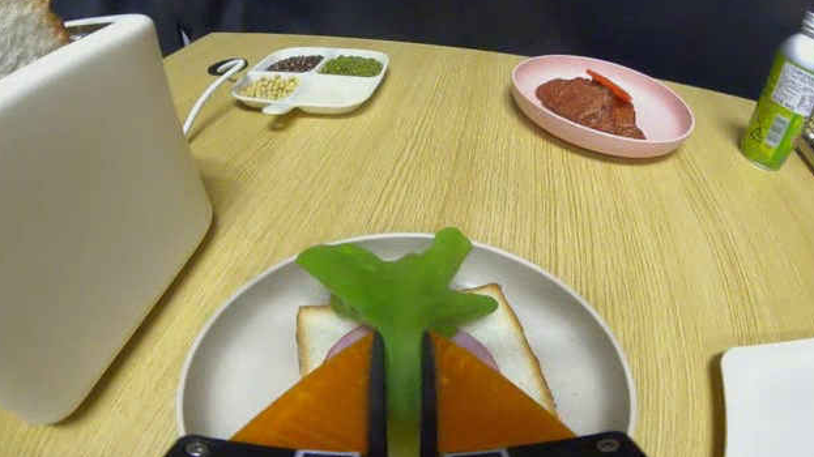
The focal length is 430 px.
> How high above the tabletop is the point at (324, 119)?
0 millimeters
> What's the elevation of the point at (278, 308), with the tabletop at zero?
30 millimeters
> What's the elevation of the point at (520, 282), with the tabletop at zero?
29 millimeters
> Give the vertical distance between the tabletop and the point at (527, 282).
31 millimeters
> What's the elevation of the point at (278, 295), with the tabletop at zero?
35 millimeters
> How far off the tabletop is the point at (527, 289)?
28 millimeters
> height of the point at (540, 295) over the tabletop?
28 millimeters
